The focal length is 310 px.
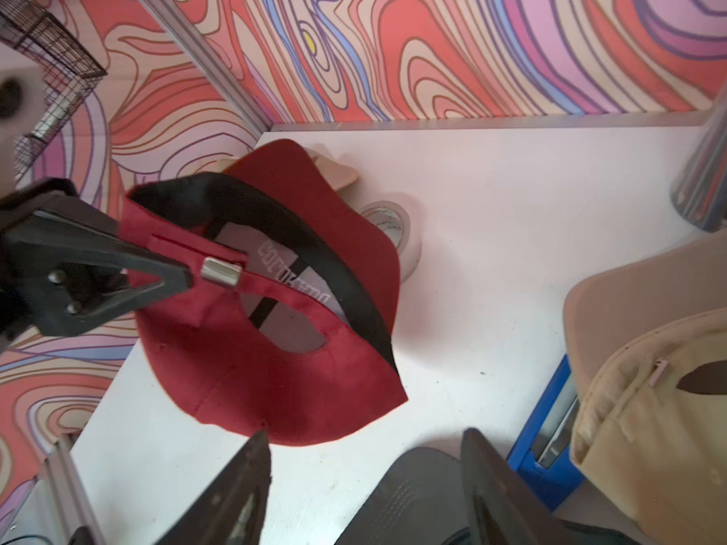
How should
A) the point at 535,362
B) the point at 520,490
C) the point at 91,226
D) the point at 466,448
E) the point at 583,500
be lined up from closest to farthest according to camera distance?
the point at 520,490 → the point at 466,448 → the point at 91,226 → the point at 583,500 → the point at 535,362

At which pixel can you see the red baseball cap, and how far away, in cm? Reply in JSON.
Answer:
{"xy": [278, 378], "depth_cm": 22.1}

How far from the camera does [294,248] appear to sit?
223 mm

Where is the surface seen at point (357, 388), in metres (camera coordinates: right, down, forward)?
(-0.005, 0.080, 0.225)

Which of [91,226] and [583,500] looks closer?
[91,226]

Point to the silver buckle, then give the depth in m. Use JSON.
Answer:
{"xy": [221, 274], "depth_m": 0.197}

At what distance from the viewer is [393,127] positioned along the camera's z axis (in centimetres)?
53.2

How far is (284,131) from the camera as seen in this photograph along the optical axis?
0.693 m

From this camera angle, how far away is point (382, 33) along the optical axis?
424 mm

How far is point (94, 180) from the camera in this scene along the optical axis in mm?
554

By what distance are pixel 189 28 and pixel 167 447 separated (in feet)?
2.251

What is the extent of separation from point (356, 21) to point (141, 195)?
0.398 m

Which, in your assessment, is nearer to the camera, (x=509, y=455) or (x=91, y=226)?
(x=91, y=226)

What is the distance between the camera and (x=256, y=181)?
9.01 inches

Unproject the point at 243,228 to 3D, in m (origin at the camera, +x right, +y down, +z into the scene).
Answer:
(-0.086, -0.029, 0.221)

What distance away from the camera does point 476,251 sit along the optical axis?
35.8 centimetres

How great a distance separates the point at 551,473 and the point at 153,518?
1.609ft

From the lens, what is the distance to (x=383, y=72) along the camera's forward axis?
47.5 cm

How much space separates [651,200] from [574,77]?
0.167 metres
